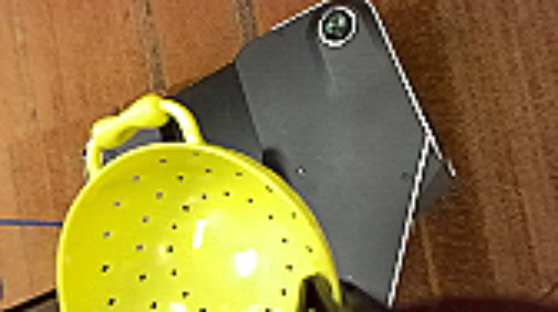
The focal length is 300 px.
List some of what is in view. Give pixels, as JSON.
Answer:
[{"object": "loop handle", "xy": [144, 114]}]

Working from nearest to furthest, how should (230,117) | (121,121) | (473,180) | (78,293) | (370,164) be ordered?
(78,293)
(121,121)
(370,164)
(230,117)
(473,180)

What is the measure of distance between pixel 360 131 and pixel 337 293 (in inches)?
13.02

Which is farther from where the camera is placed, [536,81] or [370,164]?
[536,81]

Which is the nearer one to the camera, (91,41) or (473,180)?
(473,180)

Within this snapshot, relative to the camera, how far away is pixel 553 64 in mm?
561

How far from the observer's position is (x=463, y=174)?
2.031 feet

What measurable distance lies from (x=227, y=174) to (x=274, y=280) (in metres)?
0.058

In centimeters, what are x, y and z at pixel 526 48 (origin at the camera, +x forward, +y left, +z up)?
(57.3, -47.5, 20.7)

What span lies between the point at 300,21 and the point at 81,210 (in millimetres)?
399

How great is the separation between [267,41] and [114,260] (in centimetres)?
39.9

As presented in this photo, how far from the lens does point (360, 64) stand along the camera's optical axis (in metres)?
0.413

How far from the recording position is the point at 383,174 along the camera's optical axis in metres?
0.395

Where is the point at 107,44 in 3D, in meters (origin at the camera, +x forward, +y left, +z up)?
(0.973, 0.553, 0.362)

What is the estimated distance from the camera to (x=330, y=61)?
428mm

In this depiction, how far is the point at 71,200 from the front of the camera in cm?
106.8

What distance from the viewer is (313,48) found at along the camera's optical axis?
43.7 centimetres

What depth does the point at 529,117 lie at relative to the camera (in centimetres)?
57.6
